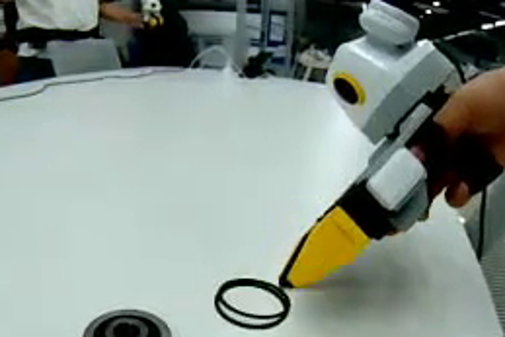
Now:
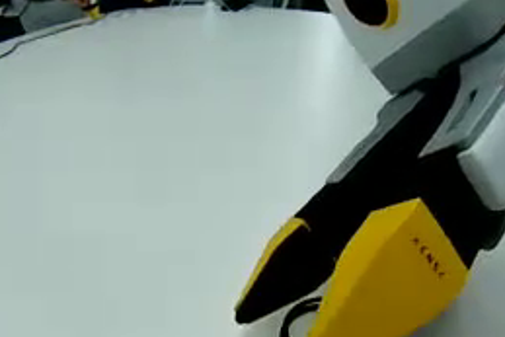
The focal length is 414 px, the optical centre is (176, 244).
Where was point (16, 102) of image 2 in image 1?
[42, 133]
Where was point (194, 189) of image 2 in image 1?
[173, 208]
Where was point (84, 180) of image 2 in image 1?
[90, 194]
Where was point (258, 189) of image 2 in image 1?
[224, 213]
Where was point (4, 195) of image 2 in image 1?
[25, 197]
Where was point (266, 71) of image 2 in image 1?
[260, 131]
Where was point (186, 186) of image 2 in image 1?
[168, 205]
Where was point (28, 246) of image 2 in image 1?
[39, 230]
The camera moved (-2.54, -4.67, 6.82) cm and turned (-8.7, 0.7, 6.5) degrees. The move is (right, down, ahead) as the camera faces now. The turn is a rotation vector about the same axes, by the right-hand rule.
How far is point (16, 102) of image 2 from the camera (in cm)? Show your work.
Same point in image 1: (42, 133)
Lens distortion: too large to triangulate
Depth ~ 49.7 cm
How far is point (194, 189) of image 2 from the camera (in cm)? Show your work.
Same point in image 1: (173, 208)
Lens distortion: small
With the camera's turn undone = (173, 208) rotated by (8.7, -0.7, -6.5) degrees = (160, 144)
Shift in y = 144 - 189 = -45 px
Pixels from centre = 144 - 244 = -100 px
Depth = (focal length * move down - pixels from centre * move ahead) / shift = (414 * (-4.67) - (-100) * 6.82) / (-45) = (-1933.38 - (-682)) / (-45) = -1251.38 / (-45) = 27.8 cm
